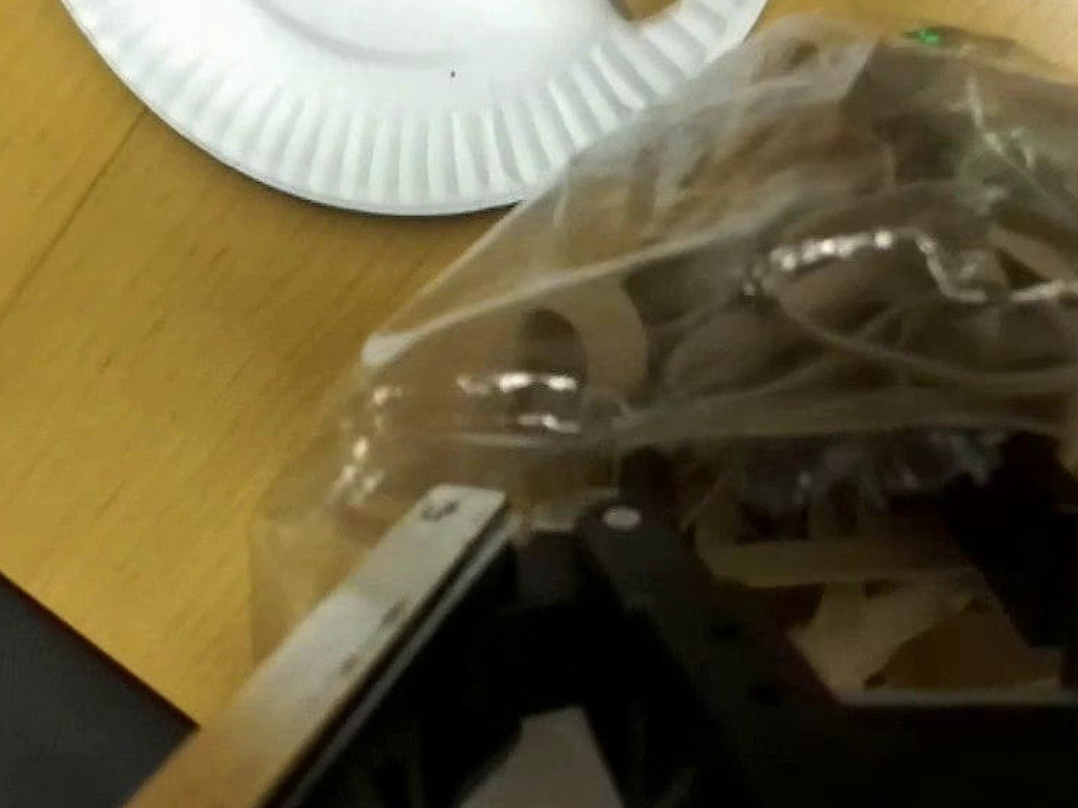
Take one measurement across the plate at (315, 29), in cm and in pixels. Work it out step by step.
Actual span ~ 19.1 cm
Opposite edges: (83, 29), (747, 29)
Apparent span = 747 - 83 = 664 px
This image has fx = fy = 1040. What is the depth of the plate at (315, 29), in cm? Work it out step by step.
Depth = focal length * actual span / apparent span = 1040 * 19.1 / 664 = 29.9 cm
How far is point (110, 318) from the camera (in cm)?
34.5
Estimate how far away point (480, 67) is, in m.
0.304
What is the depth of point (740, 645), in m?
0.098
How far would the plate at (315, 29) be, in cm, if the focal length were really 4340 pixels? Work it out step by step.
Depth = focal length * actual span / apparent span = 4340 * 19.1 / 664 = 124.8 cm
